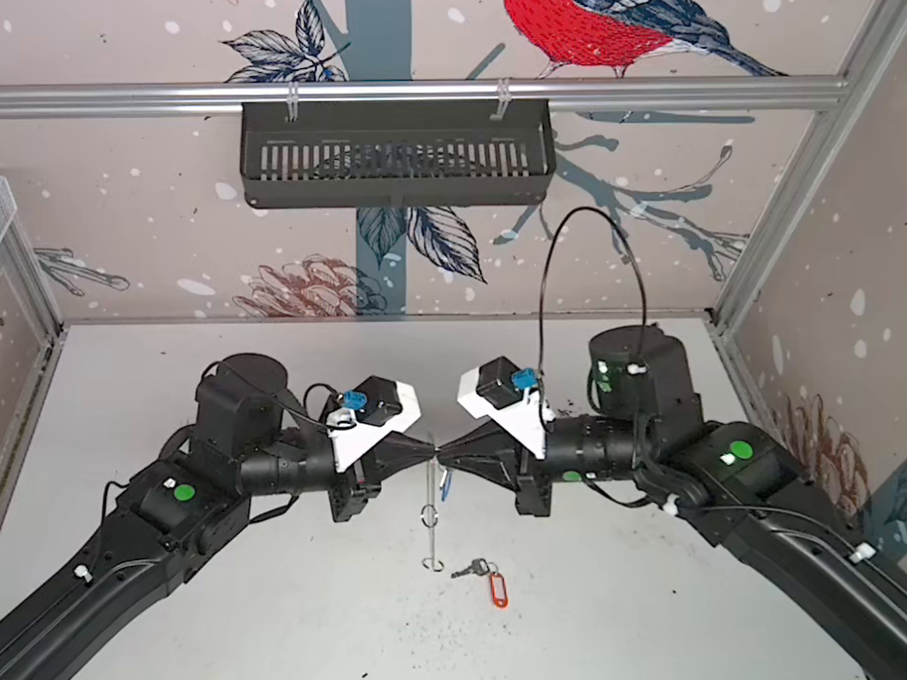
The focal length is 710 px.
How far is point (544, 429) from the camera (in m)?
0.620
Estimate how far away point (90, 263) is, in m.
1.216
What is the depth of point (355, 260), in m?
1.223
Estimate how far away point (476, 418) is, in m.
0.589
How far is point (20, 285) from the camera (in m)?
1.211
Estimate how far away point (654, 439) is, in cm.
54.0
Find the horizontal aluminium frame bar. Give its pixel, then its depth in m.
(641, 96), 0.972 m
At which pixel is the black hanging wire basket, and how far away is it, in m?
(334, 159), 1.099 m
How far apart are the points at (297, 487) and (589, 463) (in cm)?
24.8
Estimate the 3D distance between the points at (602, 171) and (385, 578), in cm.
68.7
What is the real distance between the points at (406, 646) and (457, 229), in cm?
66.0
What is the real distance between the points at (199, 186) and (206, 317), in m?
0.270
